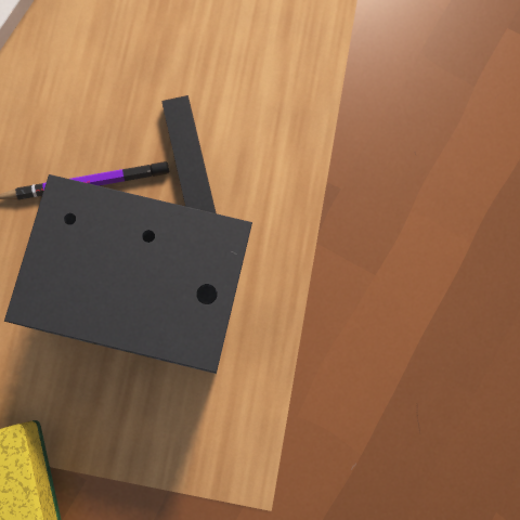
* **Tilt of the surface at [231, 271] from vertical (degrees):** 90°
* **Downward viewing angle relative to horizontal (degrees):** 79°
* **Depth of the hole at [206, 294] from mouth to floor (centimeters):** 0.7 cm
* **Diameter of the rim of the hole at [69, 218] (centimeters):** 0.6 cm
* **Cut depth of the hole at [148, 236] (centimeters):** 0.9 cm
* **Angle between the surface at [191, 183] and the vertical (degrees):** 90°
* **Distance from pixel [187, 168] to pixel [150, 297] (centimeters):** 10.2 cm
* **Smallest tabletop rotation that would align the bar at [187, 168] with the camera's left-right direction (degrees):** 76°
